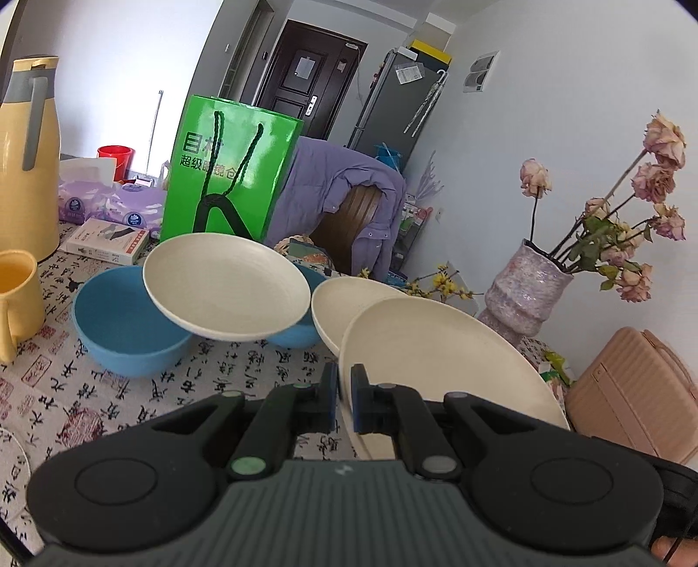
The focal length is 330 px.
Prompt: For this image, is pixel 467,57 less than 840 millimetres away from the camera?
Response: No.

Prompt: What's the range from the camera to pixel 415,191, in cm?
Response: 235.2 centimetres.

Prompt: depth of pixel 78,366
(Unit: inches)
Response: 10.4 inches.

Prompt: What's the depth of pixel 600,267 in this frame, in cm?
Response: 44.1 centimetres.

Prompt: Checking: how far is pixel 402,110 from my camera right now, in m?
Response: 2.583 metres.

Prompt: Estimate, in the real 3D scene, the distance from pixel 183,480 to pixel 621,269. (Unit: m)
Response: 0.630 metres.

